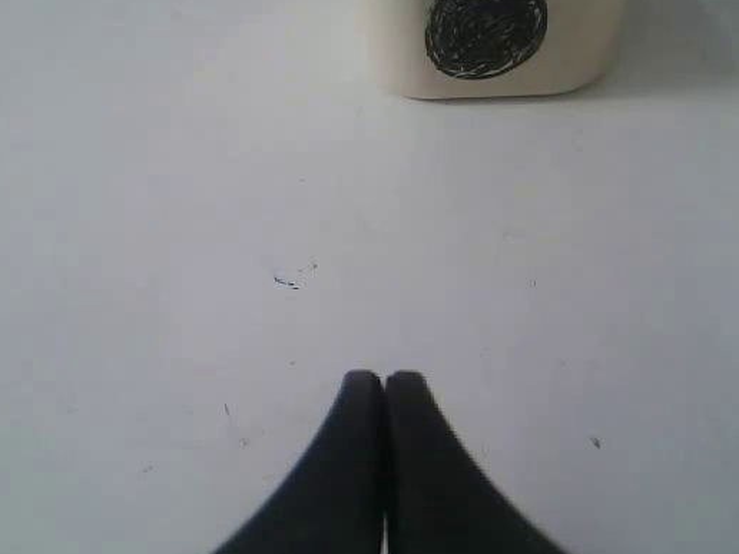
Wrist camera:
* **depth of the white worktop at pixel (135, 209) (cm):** 34.8
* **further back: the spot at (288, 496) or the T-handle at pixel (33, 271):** not in this picture
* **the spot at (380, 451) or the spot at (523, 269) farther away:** spot at (523, 269)
